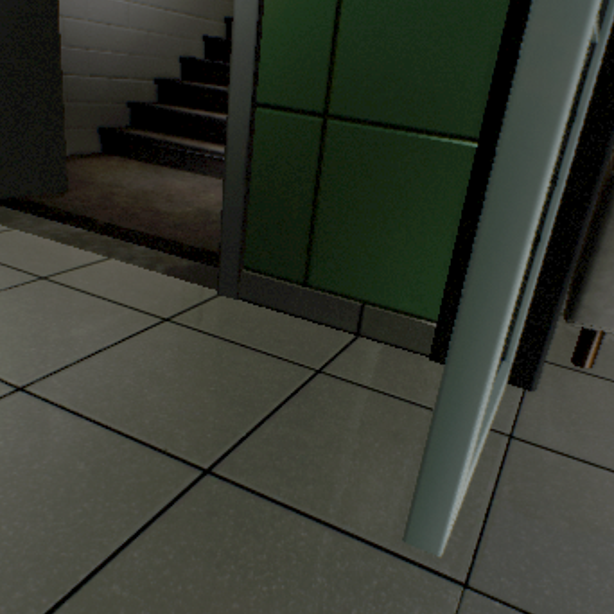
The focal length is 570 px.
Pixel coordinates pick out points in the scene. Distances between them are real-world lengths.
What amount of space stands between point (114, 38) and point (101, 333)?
3.25 meters

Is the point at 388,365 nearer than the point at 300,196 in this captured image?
Yes

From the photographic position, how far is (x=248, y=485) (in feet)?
3.49

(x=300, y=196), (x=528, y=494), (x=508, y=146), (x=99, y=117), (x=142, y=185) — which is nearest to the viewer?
(x=508, y=146)

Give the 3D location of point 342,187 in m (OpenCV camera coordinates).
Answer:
(0.10, -0.34, 1.66)

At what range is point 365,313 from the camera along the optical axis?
5.64ft

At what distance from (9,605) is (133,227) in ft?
6.43

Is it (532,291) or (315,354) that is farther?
(315,354)

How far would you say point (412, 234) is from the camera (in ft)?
5.26

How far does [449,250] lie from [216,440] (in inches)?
32.2

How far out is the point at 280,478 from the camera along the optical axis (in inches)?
43.0

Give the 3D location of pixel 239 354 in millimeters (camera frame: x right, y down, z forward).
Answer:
(-181, 131, 1548)

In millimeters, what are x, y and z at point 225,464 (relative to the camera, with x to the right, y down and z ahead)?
(-159, 308, 1113)

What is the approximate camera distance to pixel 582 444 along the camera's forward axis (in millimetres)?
1328

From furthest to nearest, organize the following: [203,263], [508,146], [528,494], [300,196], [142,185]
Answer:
[142,185], [203,263], [300,196], [528,494], [508,146]

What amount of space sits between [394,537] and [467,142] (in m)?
0.99

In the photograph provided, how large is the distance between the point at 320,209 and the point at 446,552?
104cm

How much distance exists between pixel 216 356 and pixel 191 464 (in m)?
0.46

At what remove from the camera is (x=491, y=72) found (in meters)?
1.40

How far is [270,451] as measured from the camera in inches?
45.9

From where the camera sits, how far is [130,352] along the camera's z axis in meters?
1.49

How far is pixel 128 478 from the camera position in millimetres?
1044

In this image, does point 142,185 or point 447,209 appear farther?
point 142,185
